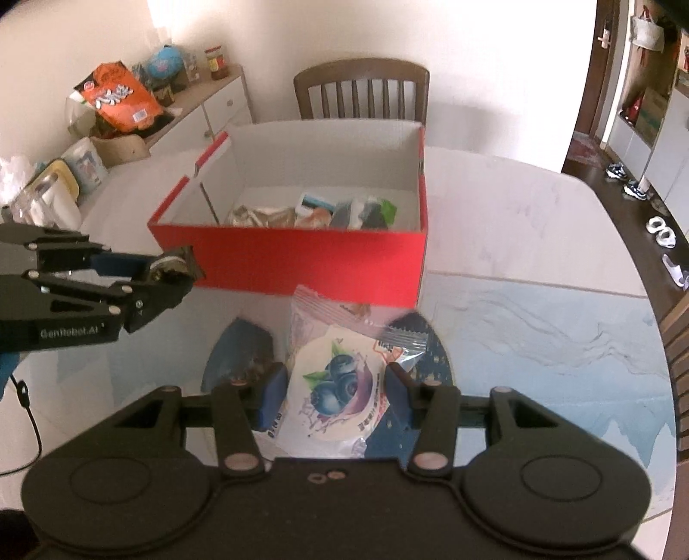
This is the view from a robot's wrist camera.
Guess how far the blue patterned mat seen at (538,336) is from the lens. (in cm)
Along the camera's viewing axis, the blue patterned mat seen at (538,336) is 29.1 cm out.
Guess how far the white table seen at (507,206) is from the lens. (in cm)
Along the camera's viewing axis, the white table seen at (507,206) is 41.0 cm out.
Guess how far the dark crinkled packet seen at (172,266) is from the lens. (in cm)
Along the camera's viewing axis, the dark crinkled packet seen at (172,266) is 19.7 cm out.
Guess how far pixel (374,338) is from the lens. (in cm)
Along the camera's viewing axis, pixel (374,338) is 15.4 cm out.
